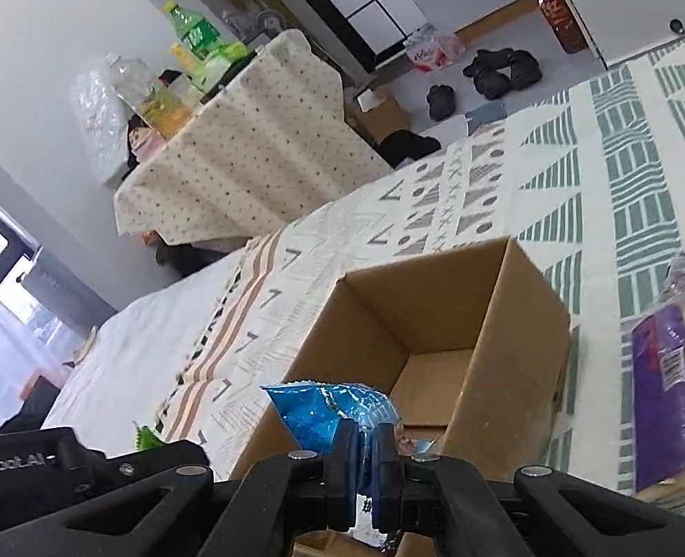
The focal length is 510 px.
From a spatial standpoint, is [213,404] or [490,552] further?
[213,404]

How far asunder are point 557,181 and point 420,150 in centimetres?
124.3

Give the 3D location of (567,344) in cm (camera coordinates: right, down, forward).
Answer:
(13.6, 3.9, 28.9)

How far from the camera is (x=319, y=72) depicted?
1.040 metres

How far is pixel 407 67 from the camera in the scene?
282.1 centimetres

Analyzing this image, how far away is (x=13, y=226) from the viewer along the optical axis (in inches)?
99.91

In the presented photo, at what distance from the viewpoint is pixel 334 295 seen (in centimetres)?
37.4

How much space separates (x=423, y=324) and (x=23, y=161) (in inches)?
66.09

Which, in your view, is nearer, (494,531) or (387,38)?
(494,531)

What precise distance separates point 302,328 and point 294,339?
20 millimetres

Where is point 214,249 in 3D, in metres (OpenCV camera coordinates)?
(-0.375, -0.087, 1.472)

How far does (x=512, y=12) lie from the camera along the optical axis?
226.6 centimetres

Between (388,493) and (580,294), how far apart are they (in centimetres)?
29.8

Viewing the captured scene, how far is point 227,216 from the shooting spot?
1038 millimetres

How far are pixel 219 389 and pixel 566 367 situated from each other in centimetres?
45.3

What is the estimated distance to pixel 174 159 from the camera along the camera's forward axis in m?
0.920

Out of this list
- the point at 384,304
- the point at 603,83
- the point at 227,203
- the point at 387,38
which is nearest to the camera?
the point at 384,304

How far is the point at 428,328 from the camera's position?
0.374 meters

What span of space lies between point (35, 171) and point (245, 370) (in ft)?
4.606

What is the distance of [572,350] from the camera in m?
0.309

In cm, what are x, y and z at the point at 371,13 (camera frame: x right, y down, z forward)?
(16.8, -170.3, 299.1)

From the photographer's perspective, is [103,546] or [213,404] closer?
[103,546]

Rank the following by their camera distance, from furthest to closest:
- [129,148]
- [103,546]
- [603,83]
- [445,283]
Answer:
[129,148] > [603,83] > [445,283] > [103,546]
